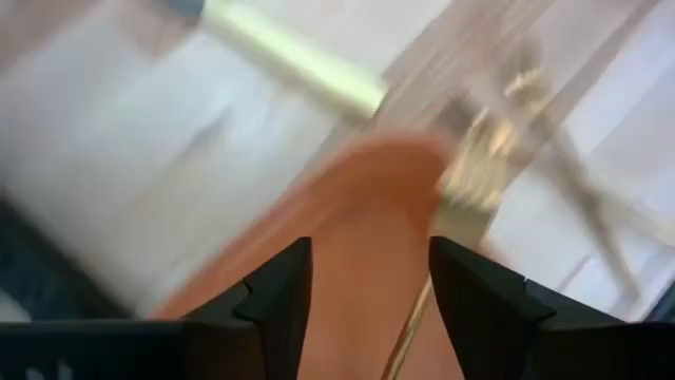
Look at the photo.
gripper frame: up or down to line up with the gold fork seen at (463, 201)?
down
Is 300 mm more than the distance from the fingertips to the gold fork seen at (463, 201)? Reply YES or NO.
YES
